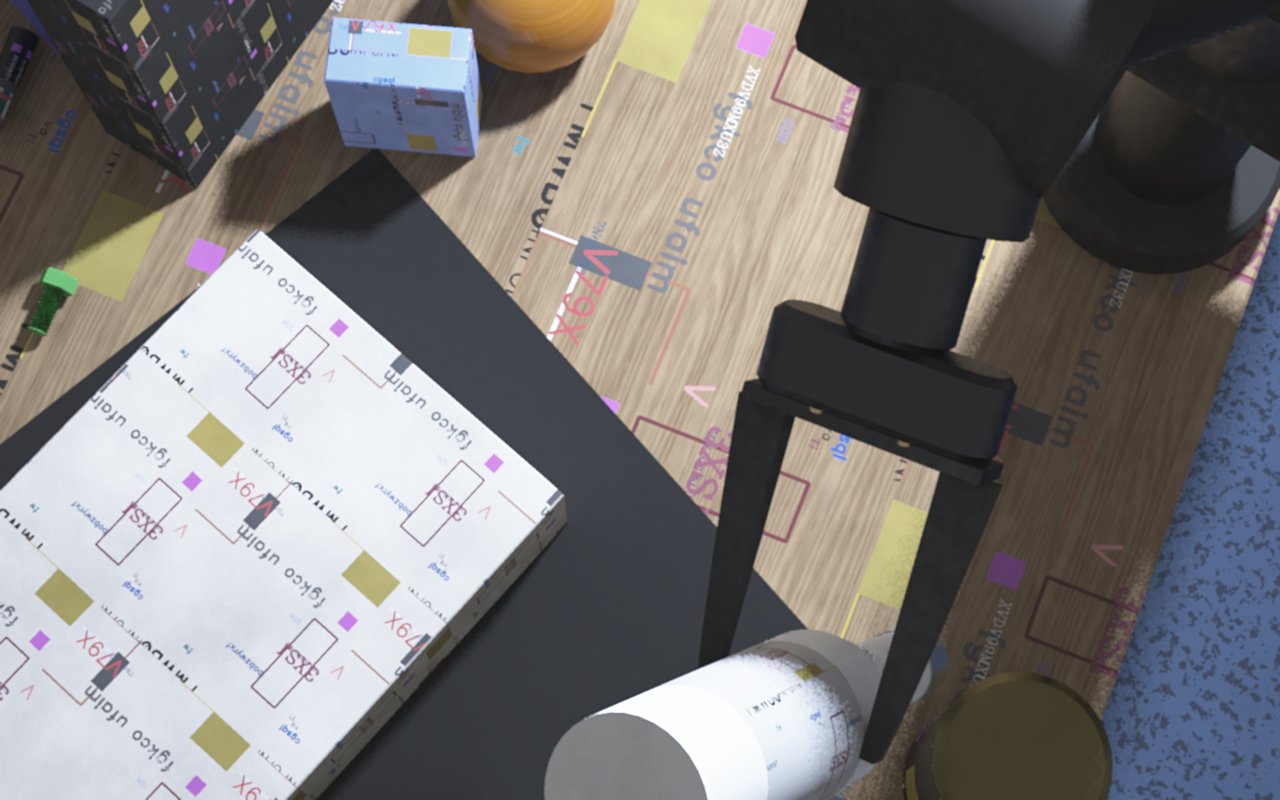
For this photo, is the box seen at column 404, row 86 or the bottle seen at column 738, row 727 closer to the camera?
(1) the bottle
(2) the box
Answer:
(1) the bottle
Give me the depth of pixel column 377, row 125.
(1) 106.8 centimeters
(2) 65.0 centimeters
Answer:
(1) 106.8 centimeters
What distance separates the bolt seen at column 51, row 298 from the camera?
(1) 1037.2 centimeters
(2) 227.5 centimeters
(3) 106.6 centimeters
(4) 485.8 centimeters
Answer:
(3) 106.6 centimeters
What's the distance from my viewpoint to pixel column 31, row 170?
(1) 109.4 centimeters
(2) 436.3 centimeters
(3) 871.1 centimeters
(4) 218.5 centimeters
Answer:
(1) 109.4 centimeters
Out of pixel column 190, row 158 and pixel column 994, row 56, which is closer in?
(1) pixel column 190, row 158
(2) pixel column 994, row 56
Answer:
(2) pixel column 994, row 56
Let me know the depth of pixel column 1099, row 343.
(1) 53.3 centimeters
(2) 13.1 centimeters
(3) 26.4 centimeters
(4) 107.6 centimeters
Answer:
(4) 107.6 centimeters
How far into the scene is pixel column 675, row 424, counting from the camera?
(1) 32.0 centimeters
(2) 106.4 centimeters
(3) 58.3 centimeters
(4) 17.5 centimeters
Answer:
(2) 106.4 centimeters
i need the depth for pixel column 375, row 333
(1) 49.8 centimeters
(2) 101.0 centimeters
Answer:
(2) 101.0 centimeters
